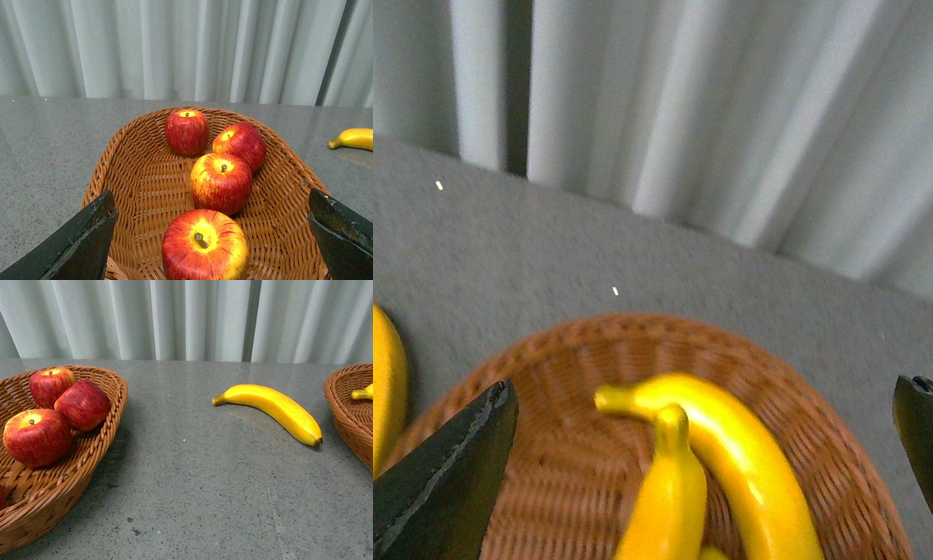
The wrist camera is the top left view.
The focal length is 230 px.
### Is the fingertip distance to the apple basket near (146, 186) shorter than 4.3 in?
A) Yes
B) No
B

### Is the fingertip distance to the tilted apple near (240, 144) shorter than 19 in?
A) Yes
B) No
A

